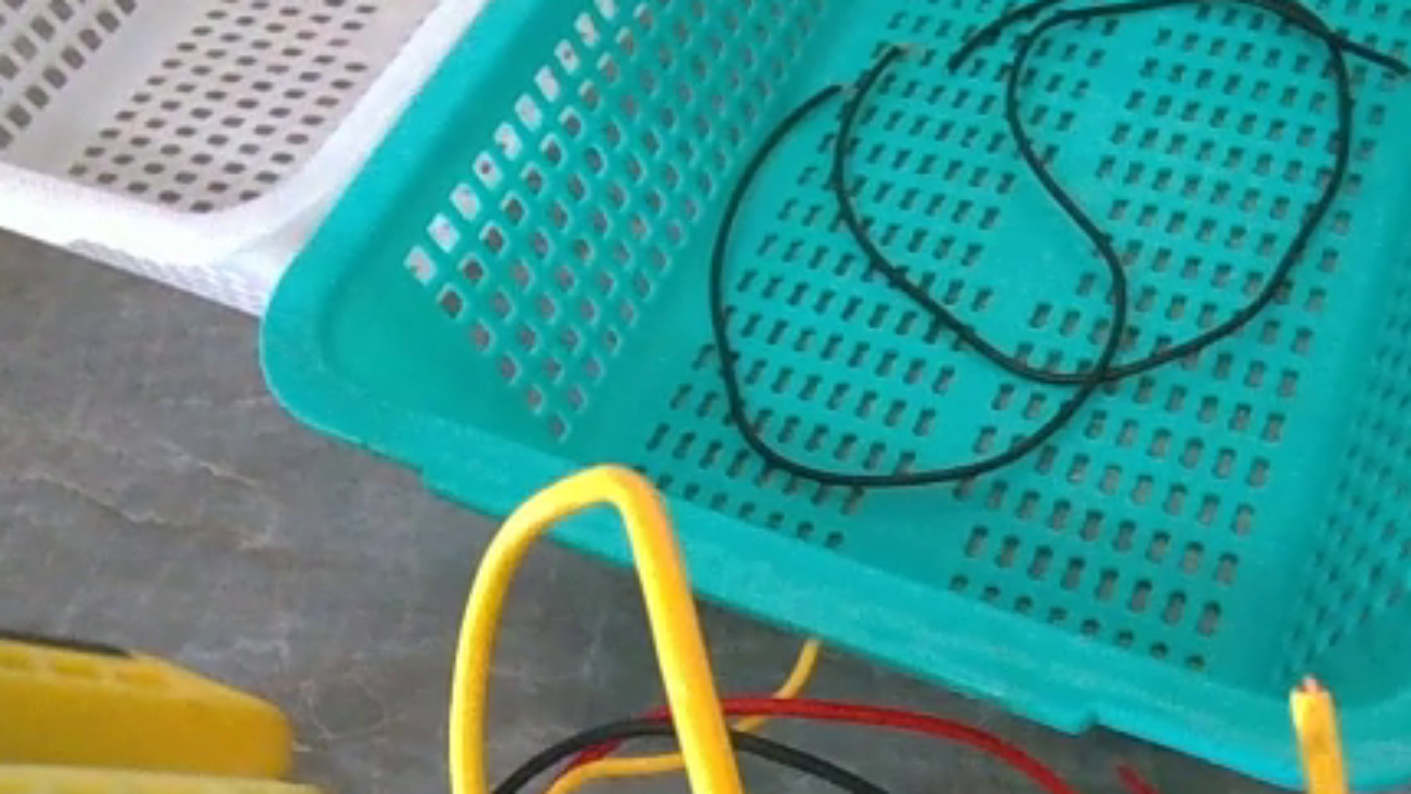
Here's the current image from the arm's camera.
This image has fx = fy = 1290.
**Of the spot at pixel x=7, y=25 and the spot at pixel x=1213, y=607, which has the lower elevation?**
The spot at pixel x=1213, y=607.

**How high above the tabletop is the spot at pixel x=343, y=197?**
Roughly 0.10 m.

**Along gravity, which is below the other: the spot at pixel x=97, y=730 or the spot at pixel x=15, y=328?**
The spot at pixel x=15, y=328.

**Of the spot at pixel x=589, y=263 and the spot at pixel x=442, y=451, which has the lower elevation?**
The spot at pixel x=589, y=263.

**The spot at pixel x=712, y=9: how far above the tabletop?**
Roughly 0.05 m.

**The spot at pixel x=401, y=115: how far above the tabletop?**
Roughly 0.10 m.

